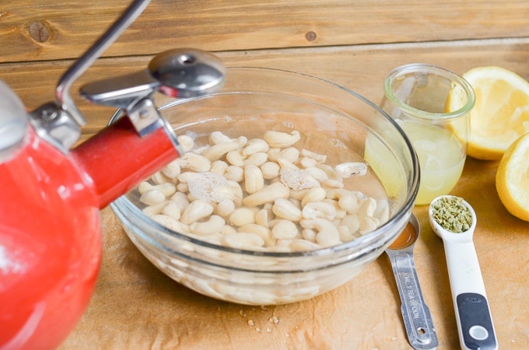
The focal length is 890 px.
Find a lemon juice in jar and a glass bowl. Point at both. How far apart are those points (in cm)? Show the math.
Lemon juice in jar: pixel (431, 121), depth ~ 56.4 cm
Glass bowl: pixel (320, 135), depth ~ 57.7 cm
Gap in the image plane ~ 7.0 cm
Depth gap = 57.7 - 56.4 = 1.3 cm
Distance = sqrt(gap in the image plane**2 + depth gap**2) = sqrt(7.0**2 + 1.3**2) = 7.1 cm
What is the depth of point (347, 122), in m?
0.571
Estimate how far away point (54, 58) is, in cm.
59.2
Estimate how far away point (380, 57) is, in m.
0.637
